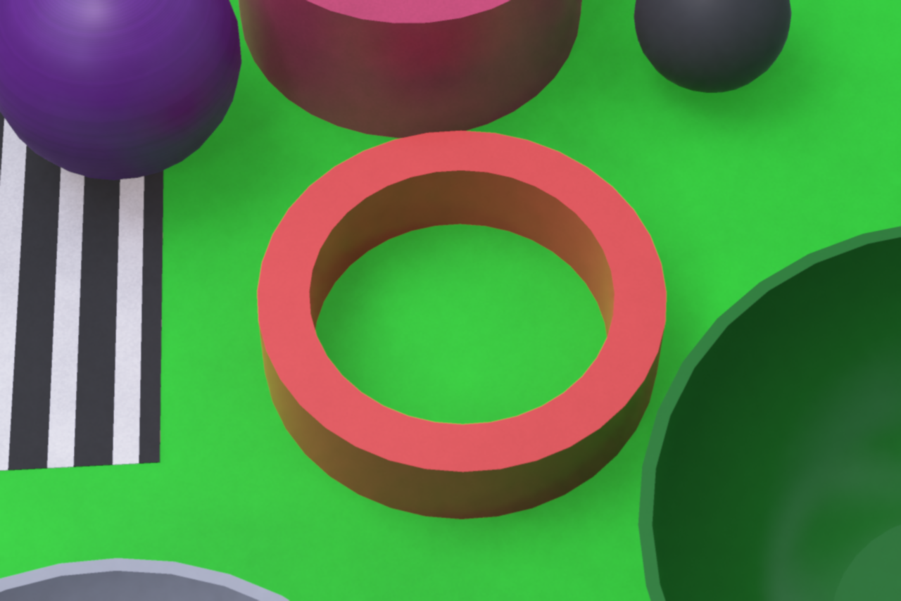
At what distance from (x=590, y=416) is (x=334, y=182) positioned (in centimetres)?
9.4

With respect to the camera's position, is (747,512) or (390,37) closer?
(747,512)

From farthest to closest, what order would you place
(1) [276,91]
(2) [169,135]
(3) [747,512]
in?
1. (1) [276,91]
2. (2) [169,135]
3. (3) [747,512]

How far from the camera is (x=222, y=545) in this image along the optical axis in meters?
0.524

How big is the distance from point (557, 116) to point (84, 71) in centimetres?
13.7

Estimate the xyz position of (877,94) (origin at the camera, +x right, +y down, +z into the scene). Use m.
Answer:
(0.119, -0.058, 0.603)

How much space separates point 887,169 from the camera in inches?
23.18

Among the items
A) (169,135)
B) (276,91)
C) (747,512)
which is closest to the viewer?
(747,512)

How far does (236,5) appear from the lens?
0.620m

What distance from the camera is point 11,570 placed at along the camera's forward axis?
1.705 feet

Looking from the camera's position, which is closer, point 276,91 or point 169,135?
point 169,135

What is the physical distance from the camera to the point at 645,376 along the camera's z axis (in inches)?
20.60

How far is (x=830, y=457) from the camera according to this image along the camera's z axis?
0.524 meters

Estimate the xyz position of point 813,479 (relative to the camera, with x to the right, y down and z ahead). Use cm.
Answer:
(8.8, 4.3, 52.2)

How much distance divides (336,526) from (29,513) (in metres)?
0.075

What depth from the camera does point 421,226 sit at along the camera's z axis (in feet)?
1.888

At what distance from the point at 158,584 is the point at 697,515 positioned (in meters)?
0.124

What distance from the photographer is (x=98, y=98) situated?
53.6cm

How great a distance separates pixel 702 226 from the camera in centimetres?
57.8

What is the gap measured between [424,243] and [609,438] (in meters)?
0.082

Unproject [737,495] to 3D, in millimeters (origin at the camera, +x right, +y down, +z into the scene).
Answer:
(68, 46, 508)

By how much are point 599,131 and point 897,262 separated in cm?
11.3
